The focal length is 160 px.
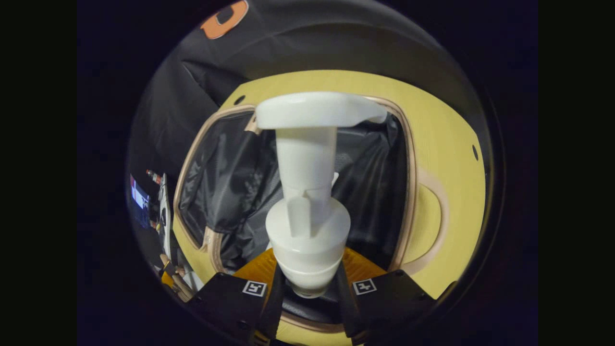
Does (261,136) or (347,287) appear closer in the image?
(347,287)

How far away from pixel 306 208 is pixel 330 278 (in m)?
0.077

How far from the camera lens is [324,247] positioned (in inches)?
2.85

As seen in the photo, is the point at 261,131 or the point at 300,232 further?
the point at 261,131

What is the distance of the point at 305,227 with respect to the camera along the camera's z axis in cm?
7.0

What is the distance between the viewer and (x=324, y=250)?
0.237 feet

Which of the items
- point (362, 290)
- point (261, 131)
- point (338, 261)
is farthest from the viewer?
point (261, 131)

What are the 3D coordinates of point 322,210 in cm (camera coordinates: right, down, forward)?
(0.9, 1.2, 7.2)

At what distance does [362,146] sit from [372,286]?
0.229m

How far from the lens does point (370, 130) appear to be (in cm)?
23.3

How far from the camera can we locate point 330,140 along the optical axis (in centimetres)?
5.5

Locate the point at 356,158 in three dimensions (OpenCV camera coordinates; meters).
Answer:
(0.083, -0.053, 0.238)

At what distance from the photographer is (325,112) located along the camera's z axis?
0.043 metres

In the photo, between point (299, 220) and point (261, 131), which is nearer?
point (299, 220)

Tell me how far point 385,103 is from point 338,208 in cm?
21.8

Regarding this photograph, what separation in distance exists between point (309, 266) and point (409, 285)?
0.203 ft

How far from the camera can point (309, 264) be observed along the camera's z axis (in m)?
0.078

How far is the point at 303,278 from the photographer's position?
89 millimetres

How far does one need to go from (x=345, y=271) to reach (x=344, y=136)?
0.234 meters

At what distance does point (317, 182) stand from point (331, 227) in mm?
30

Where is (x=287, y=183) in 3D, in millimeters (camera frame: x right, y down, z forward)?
(-7, -2, 65)

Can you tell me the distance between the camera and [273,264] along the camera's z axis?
0.338 ft

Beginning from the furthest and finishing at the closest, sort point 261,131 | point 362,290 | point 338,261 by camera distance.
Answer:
1. point 261,131
2. point 338,261
3. point 362,290
